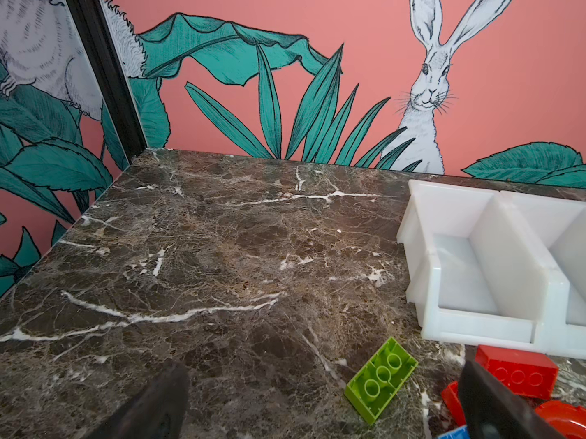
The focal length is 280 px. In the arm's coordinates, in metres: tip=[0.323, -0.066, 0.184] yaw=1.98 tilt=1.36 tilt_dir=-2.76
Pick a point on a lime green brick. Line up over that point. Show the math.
Lime green brick: pixel (376, 383)
Where the gripper would land: below the picture
Gap right in the picture ≈ 0.066 m
Gap up in the picture ≈ 0.060 m
Picture right, in the arm's axes = (cos(yaw), sin(yaw)) = (cos(1.98), sin(1.98)) = (-0.398, 0.917)
Picture up, in the arm's axes = (-sin(yaw), cos(yaw)) = (-0.917, -0.398)
Move = gap right × picture right + gap up × picture up = 0.066 × (-0.398, 0.917) + 0.060 × (-0.917, -0.398) = (-0.081, 0.037) m
New position = tip + move = (0.323, -0.066) + (-0.081, 0.037) = (0.242, -0.029) m
Length of the move = √((-0.081)² + 0.037²) = 0.089 m
Already lined up (within 0.02 m)? 0.089 ≥ 0.02, so no
